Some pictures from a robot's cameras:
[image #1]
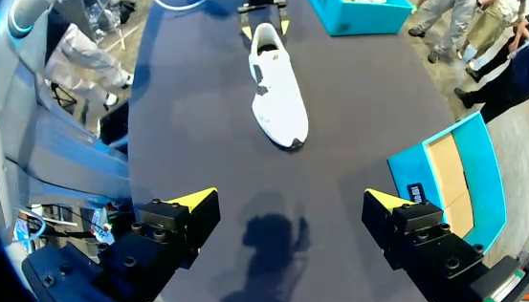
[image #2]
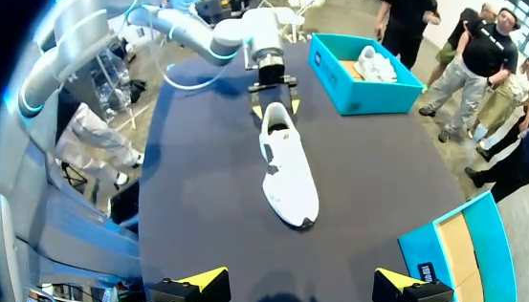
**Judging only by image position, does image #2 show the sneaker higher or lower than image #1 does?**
Lower.

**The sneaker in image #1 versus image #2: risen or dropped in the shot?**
Risen.

